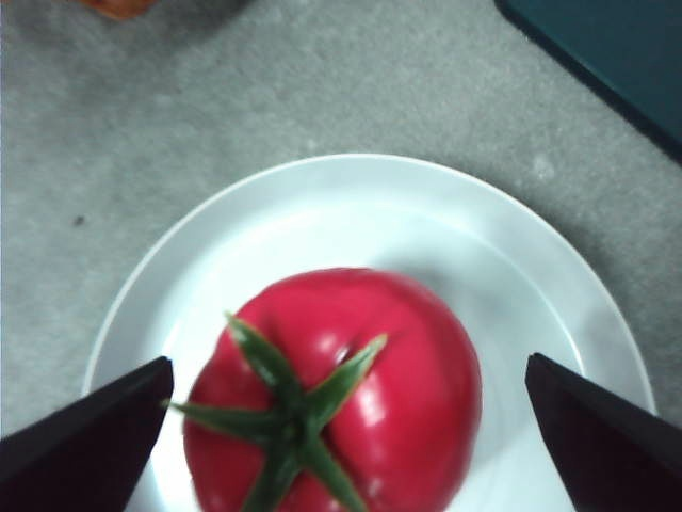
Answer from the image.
what's the forward distance to the plate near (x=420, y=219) from the fingertips along the tool axis
(in m) Format: JSON
Answer:
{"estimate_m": 0.064}
Which way, and how far, should the hand shift sideways to be centered on the plate, in m? Format: JSON Use signs: + is right.
Answer:
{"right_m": 0.025}
what's the in-plane offset to the tomato near (x=399, y=432) from the tool tip's line
(in m) Format: JSON Count right and down as positive.
Answer:
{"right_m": 0.010, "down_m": 0.001}
